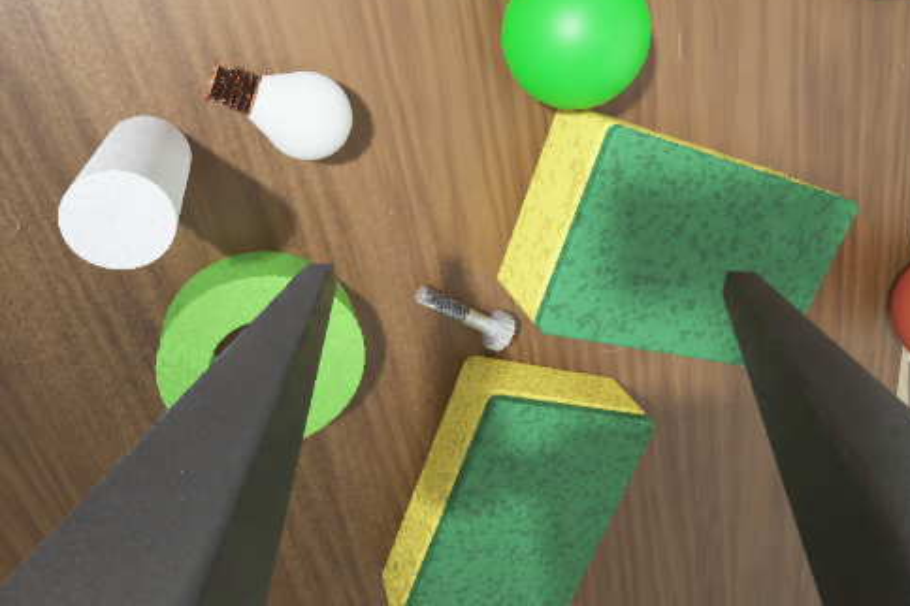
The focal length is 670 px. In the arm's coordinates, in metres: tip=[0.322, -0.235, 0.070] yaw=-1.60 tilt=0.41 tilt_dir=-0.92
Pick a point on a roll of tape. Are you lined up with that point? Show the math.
Roll of tape: pixel (236, 303)
Going straight down, the gripper lands at: (413, 153)
Error right in the image ≈ -0.058 m
Error up in the image ≈ -0.037 m
Image right, in the arm's axes = (cos(yaw), sin(yaw)) = (cos(-1.60), sin(-1.60)) = (-0.029, -1.000)
Image up, in the arm's axes = (-sin(yaw), cos(yaw)) = (1.000, -0.029)
Move = error right · image right + error up · image up = -0.058 · (-0.029, -1.000) + (-0.037) · (1.000, -0.029) = (-0.035, 0.059) m
New position = tip + move = (0.322, -0.235) + (-0.035, 0.059) = (0.287, -0.176) m
Distance to move = √((-0.035)² + 0.059²) = 0.069 m
Lined up (within 0.02 m)? 0.069 ≥ 0.02, so no
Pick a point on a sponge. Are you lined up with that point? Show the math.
Sponge: pixel (660, 238)
Going straight down, the gripper lands at: (413, 153)
Error right in the image ≈ 0.068 m
Error up in the image ≈ -0.021 m
Image right, in the arm's axes = (cos(yaw), sin(yaw)) = (cos(-1.60), sin(-1.60)) = (-0.029, -1.000)
Image up, in the arm's axes = (-sin(yaw), cos(yaw)) = (1.000, -0.029)
Move = error right · image right + error up · image up = 0.068 · (-0.029, -1.000) + (-0.021) · (1.000, -0.029) = (-0.023, -0.067) m
New position = tip + move = (0.322, -0.235) + (-0.023, -0.067) = (0.299, -0.302) m
Distance to move = √((-0.023)² + (-0.067)²) = 0.071 m
Lined up (within 0.02 m)? 0.071 ≥ 0.02, so no
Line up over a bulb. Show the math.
Bulb: pixel (289, 108)
Going straight down, the gripper lands at: (413, 153)
Error right in the image ≈ -0.039 m
Error up in the image ≈ 0.020 m
Image right, in the arm's axes = (cos(yaw), sin(yaw)) = (cos(-1.60), sin(-1.60)) = (-0.029, -1.000)
Image up, in the arm's axes = (-sin(yaw), cos(yaw)) = (1.000, -0.029)
Move = error right · image right + error up · image up = -0.039 · (-0.029, -1.000) + 0.020 · (1.000, -0.029) = (0.021, 0.038) m
New position = tip + move = (0.322, -0.235) + (0.021, 0.038) = (0.343, -0.197) m
Distance to move = √(0.021² + 0.038²) = 0.043 m
Lined up before moving (within 0.02 m)? 0.043 ≥ 0.02, so no
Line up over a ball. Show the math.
Ball: pixel (575, 32)
Going straight down, the gripper lands at: (413, 153)
Error right in the image ≈ 0.034 m
Error up in the image ≈ 0.040 m
Image right, in the arm's axes = (cos(yaw), sin(yaw)) = (cos(-1.60), sin(-1.60)) = (-0.029, -1.000)
Image up, in the arm's axes = (-sin(yaw), cos(yaw)) = (1.000, -0.029)
Move = error right · image right + error up · image up = 0.034 · (-0.029, -1.000) + 0.040 · (1.000, -0.029) = (0.039, -0.035) m
New position = tip + move = (0.322, -0.235) + (0.039, -0.035) = (0.361, -0.270) m
Distance to move = √(0.039² + (-0.035)²) = 0.052 m
Lined up before moving (within 0.02 m)? 0.052 ≥ 0.02, so no
